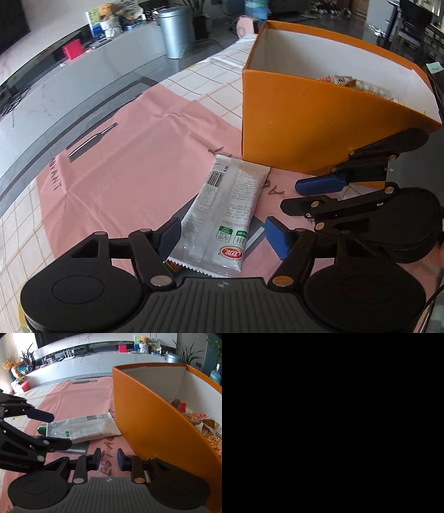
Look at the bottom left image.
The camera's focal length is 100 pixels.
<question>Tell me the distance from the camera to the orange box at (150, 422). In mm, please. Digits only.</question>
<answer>97</answer>
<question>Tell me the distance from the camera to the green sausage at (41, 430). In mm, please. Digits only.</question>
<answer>194</answer>
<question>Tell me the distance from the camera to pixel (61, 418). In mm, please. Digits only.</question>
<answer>238</answer>
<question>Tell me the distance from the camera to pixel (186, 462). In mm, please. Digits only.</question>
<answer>62</answer>
